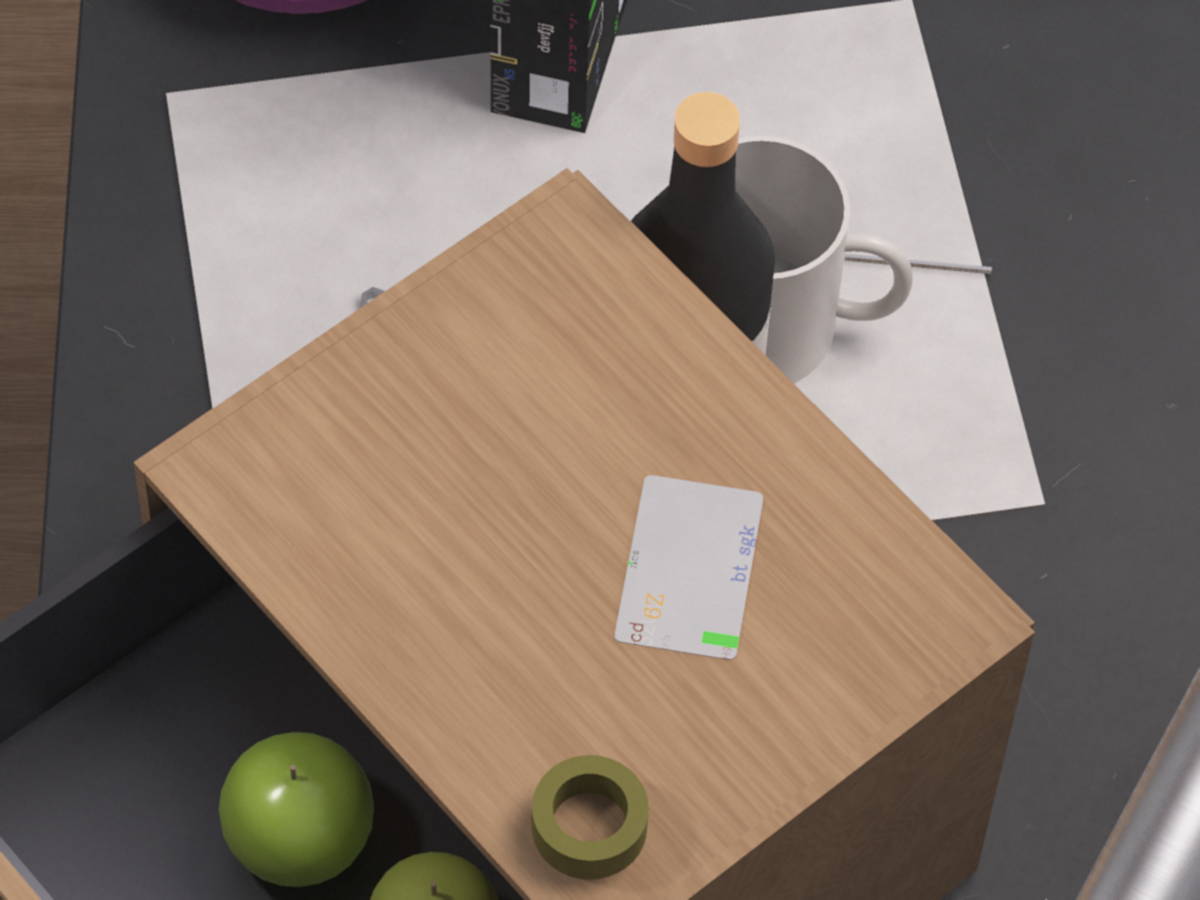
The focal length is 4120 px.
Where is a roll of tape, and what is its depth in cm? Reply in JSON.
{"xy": [594, 781], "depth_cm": 175.7}
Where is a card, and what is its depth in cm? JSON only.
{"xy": [689, 567], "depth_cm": 182.4}
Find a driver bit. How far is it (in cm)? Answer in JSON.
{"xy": [922, 264], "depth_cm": 220.2}
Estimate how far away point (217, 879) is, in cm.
187.0
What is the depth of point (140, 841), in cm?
187.8
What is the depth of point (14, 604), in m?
2.778
